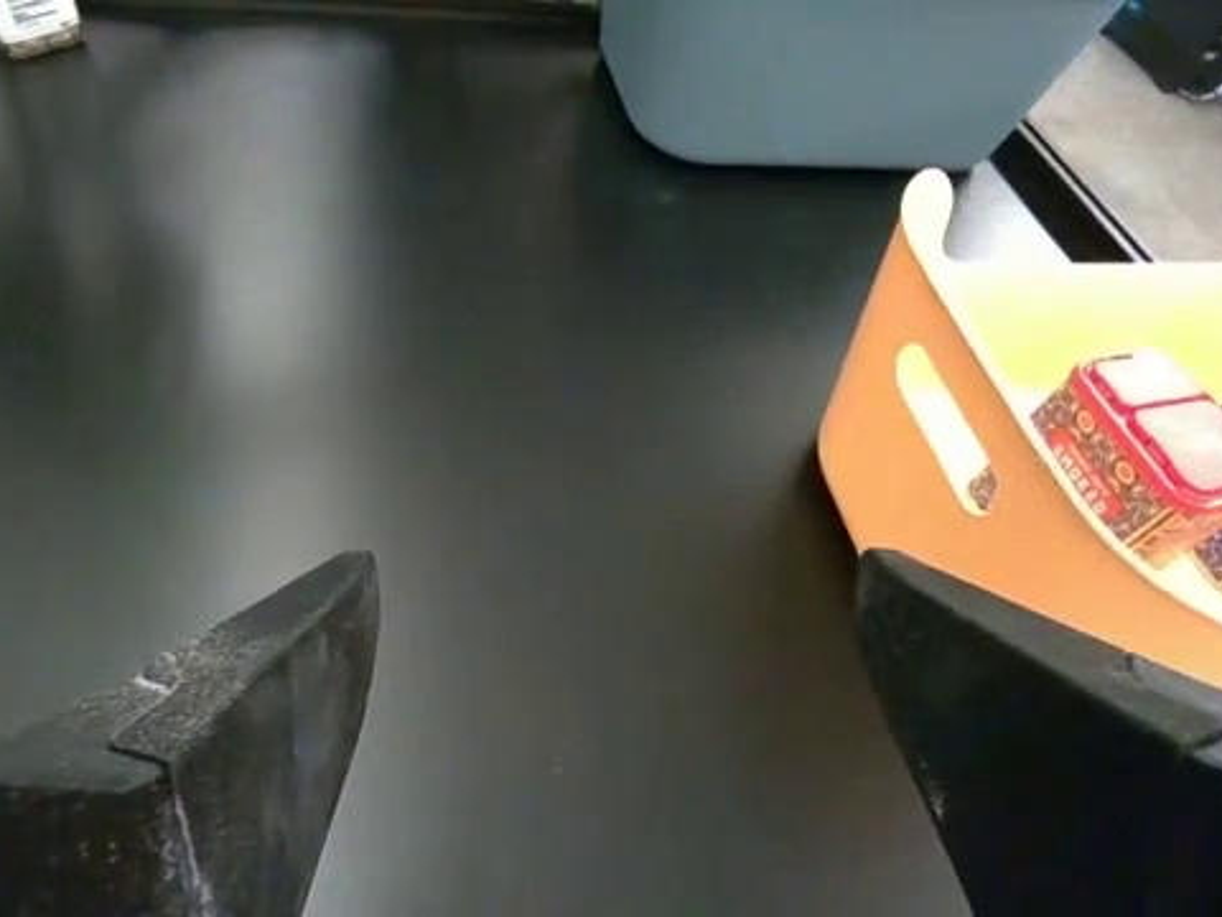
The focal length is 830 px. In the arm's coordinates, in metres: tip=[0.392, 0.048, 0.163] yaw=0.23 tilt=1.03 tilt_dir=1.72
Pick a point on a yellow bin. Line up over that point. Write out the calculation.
Yellow bin: at (973, 340)
Spot straight below the gripper: (519, 870)
Error right in the picture ≈ 0.116 m
Error up in the picture ≈ 0.117 m
Picture right, in the arm's axes = (cos(yaw), sin(yaw)) = (cos(0.23), sin(0.23)) = (0.974, 0.228)
Picture up, in the arm's axes = (-sin(yaw), cos(yaw)) = (-0.228, 0.974)
Move = error right × picture right + error up × picture up = 0.116 × (0.974, 0.228) + 0.117 × (-0.228, 0.974) = (0.086, 0.140) m
Target = tip + move = (0.392, 0.048) + (0.086, 0.140) = (0.478, 0.188) m
Length of the move = √(0.086² + 0.140²) = 0.164 m
Lined up before the move (within 0.02 m)? 0.164 ≥ 0.02, so no
